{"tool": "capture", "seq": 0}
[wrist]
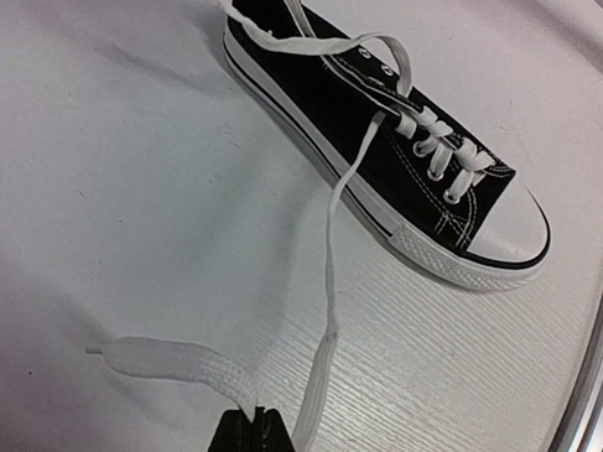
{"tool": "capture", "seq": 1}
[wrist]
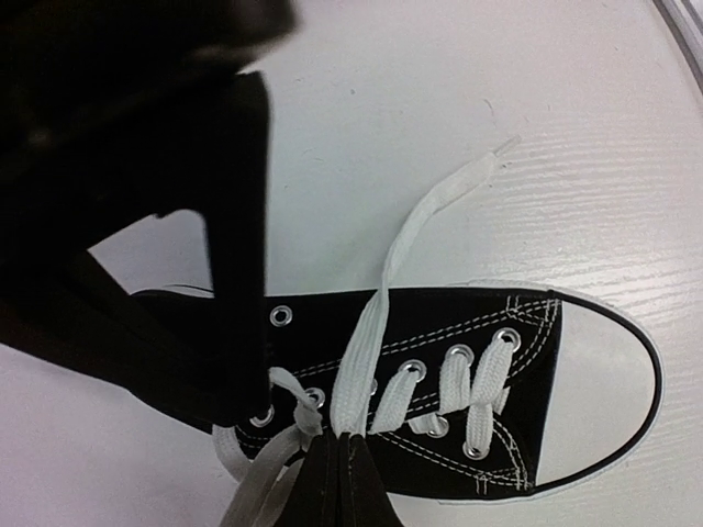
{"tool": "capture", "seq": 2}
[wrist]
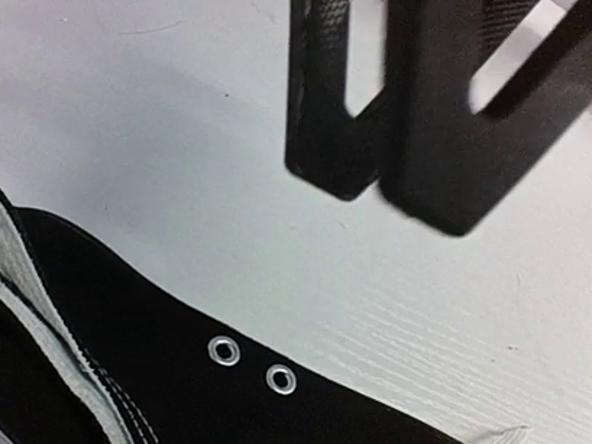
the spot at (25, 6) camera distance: 21.9 centimeters
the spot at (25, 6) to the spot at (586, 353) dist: 34.2 centimeters
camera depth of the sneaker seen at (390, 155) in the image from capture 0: 23.2 centimeters
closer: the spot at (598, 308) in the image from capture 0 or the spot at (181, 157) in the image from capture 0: the spot at (181, 157) in the image from capture 0
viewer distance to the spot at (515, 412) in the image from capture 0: 23.2 centimeters
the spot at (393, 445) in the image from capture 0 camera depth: 20.8 centimeters
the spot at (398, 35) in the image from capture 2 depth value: 5.7 centimeters
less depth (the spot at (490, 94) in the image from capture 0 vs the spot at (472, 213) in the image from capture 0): the spot at (472, 213) in the image from capture 0
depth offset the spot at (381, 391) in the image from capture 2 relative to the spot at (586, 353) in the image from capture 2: -4.1 centimeters
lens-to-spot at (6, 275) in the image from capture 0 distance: 18.4 centimeters
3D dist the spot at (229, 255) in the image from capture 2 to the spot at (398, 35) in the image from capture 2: 13.5 centimeters
